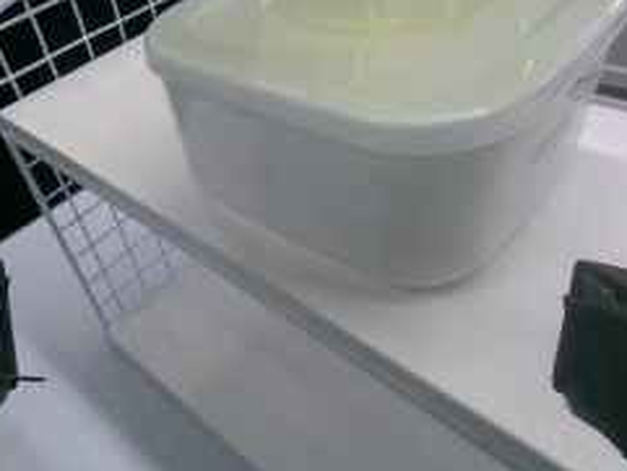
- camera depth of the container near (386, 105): 13.6 cm
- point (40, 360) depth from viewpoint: 41.3 cm
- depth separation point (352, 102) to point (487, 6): 3.3 cm
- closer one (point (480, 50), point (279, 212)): point (480, 50)
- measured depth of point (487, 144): 13.9 cm
